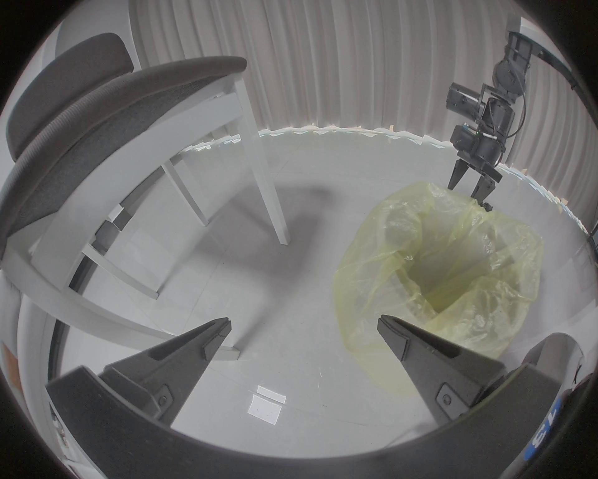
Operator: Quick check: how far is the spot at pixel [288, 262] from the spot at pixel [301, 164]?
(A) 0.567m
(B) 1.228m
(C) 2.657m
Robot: A
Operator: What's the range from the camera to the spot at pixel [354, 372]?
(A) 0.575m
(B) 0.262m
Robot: B
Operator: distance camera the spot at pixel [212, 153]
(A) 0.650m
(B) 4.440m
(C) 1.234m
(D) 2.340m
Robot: C
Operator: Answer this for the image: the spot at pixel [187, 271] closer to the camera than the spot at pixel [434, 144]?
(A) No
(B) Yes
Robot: B
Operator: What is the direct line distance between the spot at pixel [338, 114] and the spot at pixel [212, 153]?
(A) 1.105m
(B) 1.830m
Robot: A
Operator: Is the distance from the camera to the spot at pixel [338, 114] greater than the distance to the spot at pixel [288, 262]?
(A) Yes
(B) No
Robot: A
